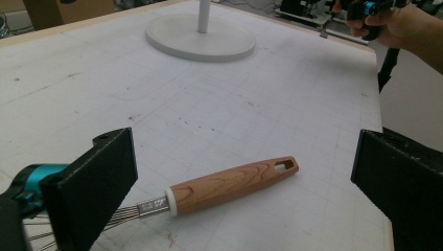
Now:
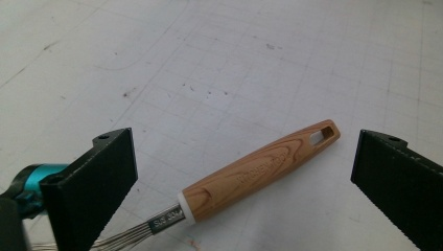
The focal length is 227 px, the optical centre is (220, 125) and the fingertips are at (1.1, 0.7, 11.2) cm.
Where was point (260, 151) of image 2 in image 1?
[236, 168]
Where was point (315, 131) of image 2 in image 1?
[279, 161]
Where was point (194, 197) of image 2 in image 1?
[180, 191]
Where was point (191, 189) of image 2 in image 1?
[178, 185]
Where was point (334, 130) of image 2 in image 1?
[294, 163]
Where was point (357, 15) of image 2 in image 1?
[316, 94]
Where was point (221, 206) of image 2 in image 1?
[200, 205]
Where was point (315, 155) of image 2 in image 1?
[278, 180]
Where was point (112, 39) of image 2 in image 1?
[126, 78]
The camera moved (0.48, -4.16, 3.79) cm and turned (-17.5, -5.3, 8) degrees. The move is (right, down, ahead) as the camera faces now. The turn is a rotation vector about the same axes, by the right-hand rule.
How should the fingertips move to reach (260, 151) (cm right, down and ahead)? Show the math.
Match in image 1: (236, 168)
Lens distortion: small
With the camera's turn undone = (236, 168) rotated by (17.5, 5.3, -8) degrees = (258, 94)
Parallax in y = 94 − 151 = -57 px
Pixels from centre = 94 − 125 = -31 px
Depth = (focal length × move down − pixels from centre × move ahead) / parallax = (227 × (-4.16) − (-31) × 3.79) / (-57) = (-944.32 − (-117.49)) / (-57) = -826.83 / (-57) = 14.5 cm
Right of the camera = (x − centre x) × depth / focal length = (260 − 220) × 14.5 / 227 = 2.6 cm
Down from the camera = (y − centre y) × depth / focal length = (151 − 125) × 14.5 / 227 = 1.7 cm
From the fingertips = (right, down, depth) − fingertips = (2.6, 1.7, 14.5) − (1.1, 0.7, 11.2) = (1.5, 1.0, 3.3) cm
Between the fingers? no
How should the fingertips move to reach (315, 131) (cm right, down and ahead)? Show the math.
Match in image 1: (279, 161)
Lens distortion: small
With the camera's turn undone = (279, 161) rotated by (17.5, 5.3, -8) degrees = (302, 81)
Parallax in y = 81 − 131 = -50 px
Pixels from centre = 81 − 125 = -44 px
Depth = (focal length × move down − pixels from centre × move ahead) / parallax = (227 × (-4.16) − (-44) × 3.79) / (-50) = (-944.32 − (-166.76)) / (-50) = -777.56 / (-50) = 15.6 cm
Right of the camera = (x − centre x) × depth / focal length = (315 − 220) × 15.6 / 227 = 6.5 cm
Down from the camera = (y − centre y) × depth / focal length = (131 − 125) × 15.6 / 227 = 0.4 cm
From the fingertips = (right, down, depth) − fingertips = (6.5, 0.4, 15.6) − (1.1, 0.7, 11.2) = (5.4, -0.3, 4.4) cm
Between the fingers? no
